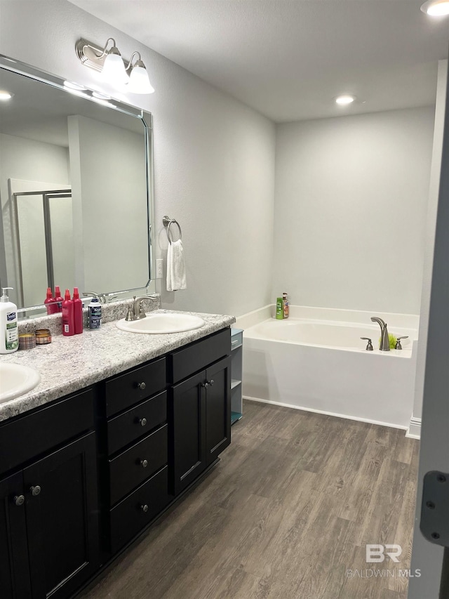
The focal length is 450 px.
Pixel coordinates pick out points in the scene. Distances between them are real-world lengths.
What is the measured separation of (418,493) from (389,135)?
12.4 ft

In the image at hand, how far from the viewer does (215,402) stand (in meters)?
2.37

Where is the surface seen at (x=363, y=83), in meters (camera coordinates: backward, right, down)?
(-3.08, 0.95, -1.48)

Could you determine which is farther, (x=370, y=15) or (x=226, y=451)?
(x=226, y=451)

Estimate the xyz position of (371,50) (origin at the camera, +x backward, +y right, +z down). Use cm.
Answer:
(-253, 83, -140)

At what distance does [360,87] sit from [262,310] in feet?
6.56

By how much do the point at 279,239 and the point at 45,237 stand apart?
108 inches

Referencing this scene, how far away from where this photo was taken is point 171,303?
2883 mm

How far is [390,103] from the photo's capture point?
11.6ft

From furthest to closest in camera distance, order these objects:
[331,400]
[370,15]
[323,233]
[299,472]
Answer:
[323,233]
[331,400]
[299,472]
[370,15]

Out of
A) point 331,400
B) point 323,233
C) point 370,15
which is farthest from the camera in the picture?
point 323,233

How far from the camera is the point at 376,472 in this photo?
253 cm

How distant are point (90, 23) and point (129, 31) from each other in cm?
25

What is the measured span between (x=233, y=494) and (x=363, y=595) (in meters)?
0.79

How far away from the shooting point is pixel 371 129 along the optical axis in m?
3.85

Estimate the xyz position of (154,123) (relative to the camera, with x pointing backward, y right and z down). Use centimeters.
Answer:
(-261, -41, -102)

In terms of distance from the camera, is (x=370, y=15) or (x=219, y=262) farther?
(x=219, y=262)

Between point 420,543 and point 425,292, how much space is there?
253cm

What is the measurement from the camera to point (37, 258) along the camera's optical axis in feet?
6.55

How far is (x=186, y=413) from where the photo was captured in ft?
6.95

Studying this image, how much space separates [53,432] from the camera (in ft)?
4.58

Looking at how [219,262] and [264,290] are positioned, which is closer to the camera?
[219,262]

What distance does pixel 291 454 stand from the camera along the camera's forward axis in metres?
2.72
